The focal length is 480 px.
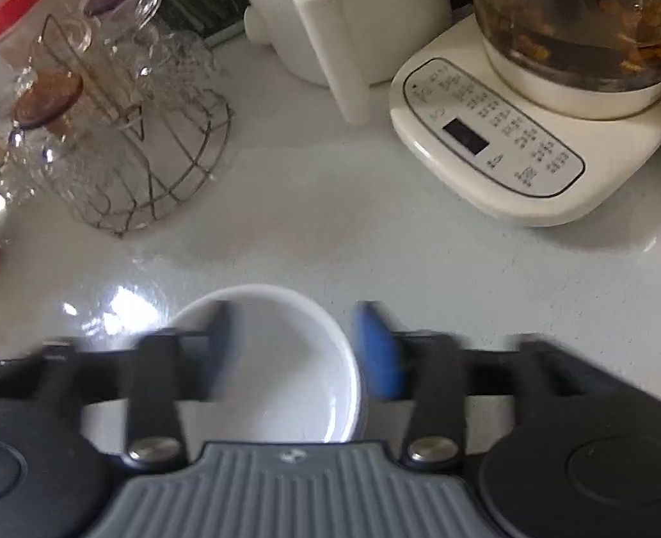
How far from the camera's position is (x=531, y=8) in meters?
0.218

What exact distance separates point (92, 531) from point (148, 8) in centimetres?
33.7

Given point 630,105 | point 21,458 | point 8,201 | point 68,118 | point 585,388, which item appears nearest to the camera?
point 21,458

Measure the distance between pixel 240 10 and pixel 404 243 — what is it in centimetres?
31.2

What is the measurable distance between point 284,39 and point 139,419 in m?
0.347

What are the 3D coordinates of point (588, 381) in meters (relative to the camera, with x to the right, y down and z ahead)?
(0.046, 0.022, 0.075)

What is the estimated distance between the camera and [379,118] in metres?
0.346

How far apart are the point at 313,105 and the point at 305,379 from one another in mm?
226

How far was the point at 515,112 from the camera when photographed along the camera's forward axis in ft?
0.894

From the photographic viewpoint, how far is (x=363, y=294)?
0.291 m

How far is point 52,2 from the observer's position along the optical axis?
1.216 feet

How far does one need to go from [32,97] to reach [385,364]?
308mm

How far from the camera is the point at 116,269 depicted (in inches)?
13.94

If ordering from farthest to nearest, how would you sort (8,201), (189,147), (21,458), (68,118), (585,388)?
(8,201), (189,147), (68,118), (585,388), (21,458)

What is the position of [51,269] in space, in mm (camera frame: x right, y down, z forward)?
(-251, 7, 377)

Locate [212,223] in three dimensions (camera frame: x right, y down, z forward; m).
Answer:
(-0.088, -0.033, 0.348)

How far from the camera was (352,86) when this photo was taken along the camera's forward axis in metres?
0.295

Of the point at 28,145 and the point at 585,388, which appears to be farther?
the point at 28,145

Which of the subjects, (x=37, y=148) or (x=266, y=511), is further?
(x=37, y=148)

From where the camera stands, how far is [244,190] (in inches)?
13.88

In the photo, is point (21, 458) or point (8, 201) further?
point (8, 201)

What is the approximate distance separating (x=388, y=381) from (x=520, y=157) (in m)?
0.210

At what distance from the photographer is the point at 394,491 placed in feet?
0.178
